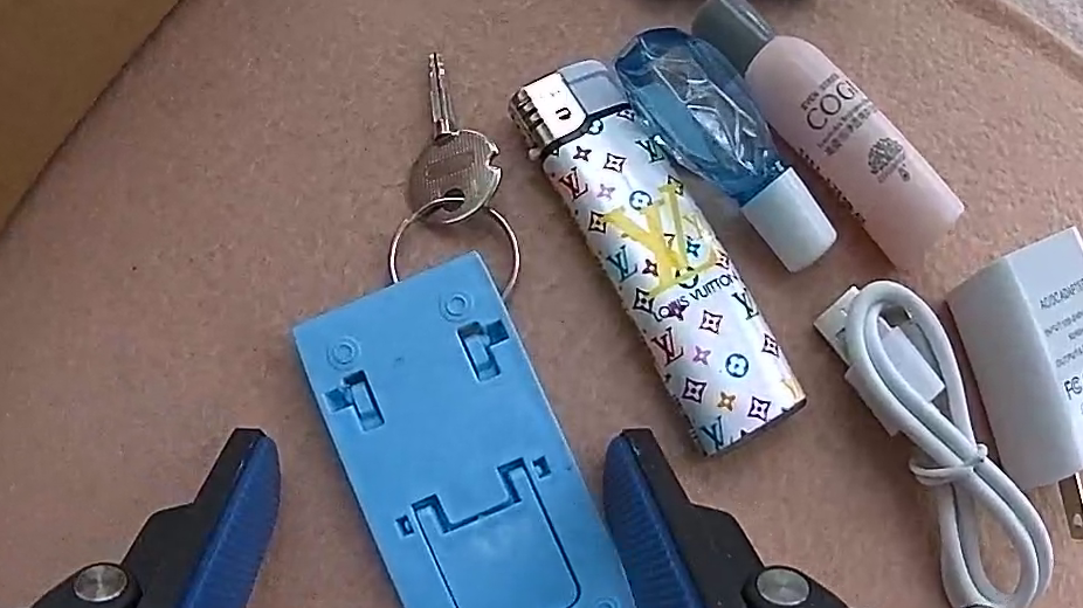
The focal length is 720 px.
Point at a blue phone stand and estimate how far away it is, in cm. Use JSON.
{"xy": [463, 476], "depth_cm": 11.7}
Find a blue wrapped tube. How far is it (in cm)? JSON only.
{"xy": [716, 140], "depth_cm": 12.4}
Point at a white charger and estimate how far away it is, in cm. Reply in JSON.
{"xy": [1049, 368], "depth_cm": 10.0}
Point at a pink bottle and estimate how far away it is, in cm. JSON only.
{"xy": [843, 137], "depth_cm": 12.7}
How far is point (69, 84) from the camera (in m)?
0.143
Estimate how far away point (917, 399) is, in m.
0.107
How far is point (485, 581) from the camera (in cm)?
11.1
